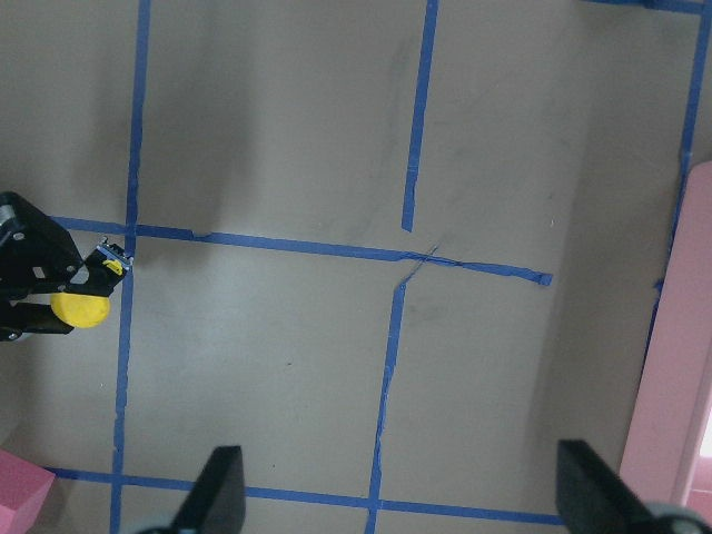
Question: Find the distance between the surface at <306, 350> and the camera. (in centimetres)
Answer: 47.0 cm

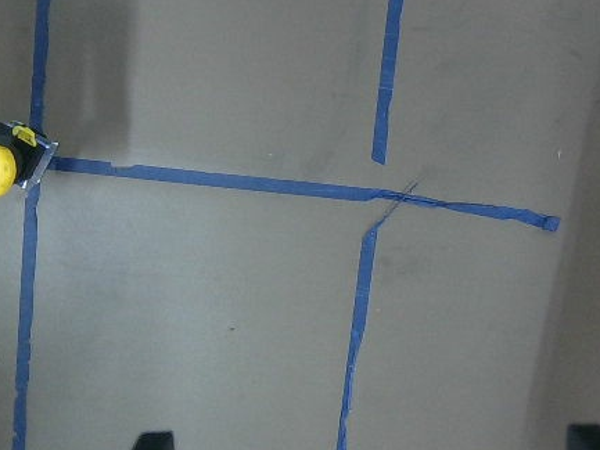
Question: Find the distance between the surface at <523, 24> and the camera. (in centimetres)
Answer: 43.7 cm

